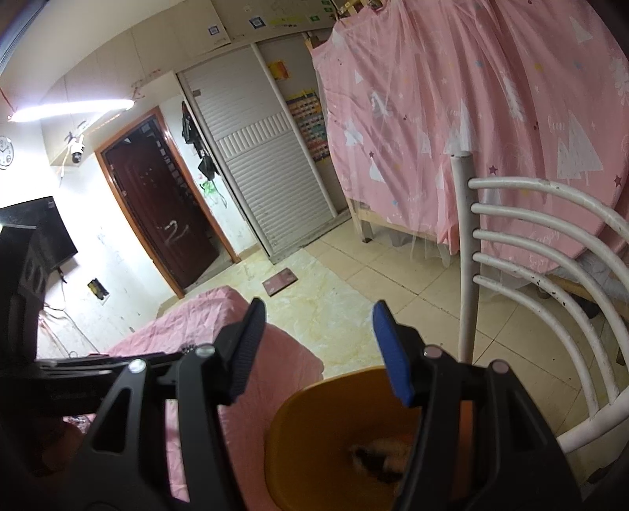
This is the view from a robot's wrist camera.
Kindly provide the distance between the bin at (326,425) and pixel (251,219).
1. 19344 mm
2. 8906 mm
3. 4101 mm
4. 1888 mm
4
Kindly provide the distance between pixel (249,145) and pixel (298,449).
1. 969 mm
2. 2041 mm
2
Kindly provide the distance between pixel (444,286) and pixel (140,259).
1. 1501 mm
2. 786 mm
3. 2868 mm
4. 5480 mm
3
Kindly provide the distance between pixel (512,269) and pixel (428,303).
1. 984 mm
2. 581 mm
1
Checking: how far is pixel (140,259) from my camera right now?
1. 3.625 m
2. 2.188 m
2
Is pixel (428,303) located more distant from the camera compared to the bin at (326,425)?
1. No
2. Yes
2
